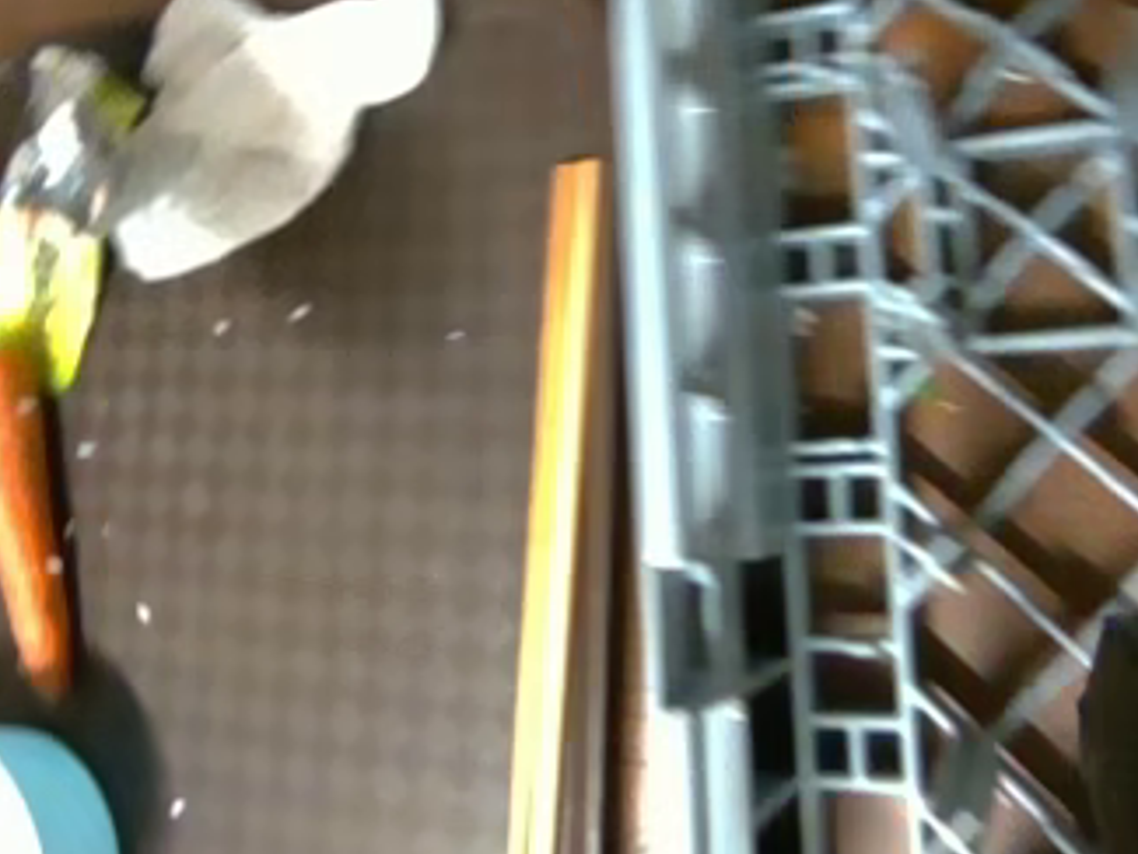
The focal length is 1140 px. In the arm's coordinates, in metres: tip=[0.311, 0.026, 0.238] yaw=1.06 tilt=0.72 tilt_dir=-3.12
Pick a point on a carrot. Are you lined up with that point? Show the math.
Carrot: at (1, 390)
Spot straight below the gripper: (907, 573)
Gap right in the picture ~ -0.330 m
Gap up in the picture ~ 0.059 m
Picture right, in the arm's axes = (cos(yaw), sin(yaw)) = (cos(1.06), sin(1.06)) = (0.489, 0.872)
Picture up, in the arm's axes = (-sin(yaw), cos(yaw)) = (-0.872, 0.489)
Move = gap right * picture right + gap up * picture up = -0.330 * (0.489, 0.872) + 0.059 * (-0.872, 0.489) = (-0.213, -0.259) m
New position = tip + move = (0.311, 0.026) + (-0.213, -0.259) = (0.098, -0.233) m
Length of the move = sqrt((-0.213)**2 + (-0.259)**2) = 0.335 m
Lined up (within 0.02 m)? 0.335 >= 0.02, so no
